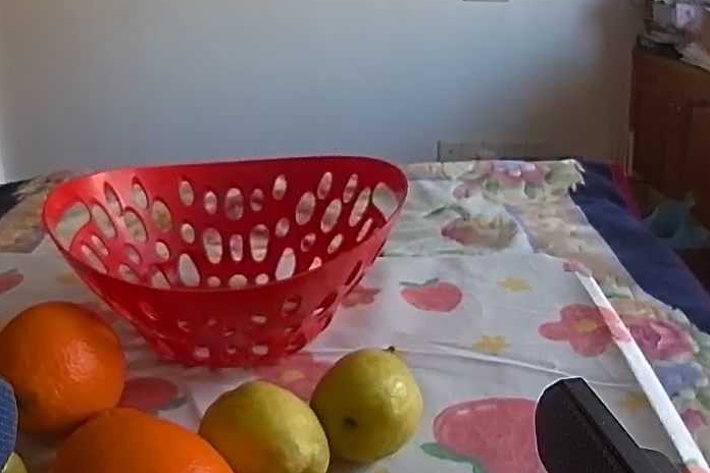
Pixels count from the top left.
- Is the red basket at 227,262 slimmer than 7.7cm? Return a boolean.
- False
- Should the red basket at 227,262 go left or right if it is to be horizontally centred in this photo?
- Right.
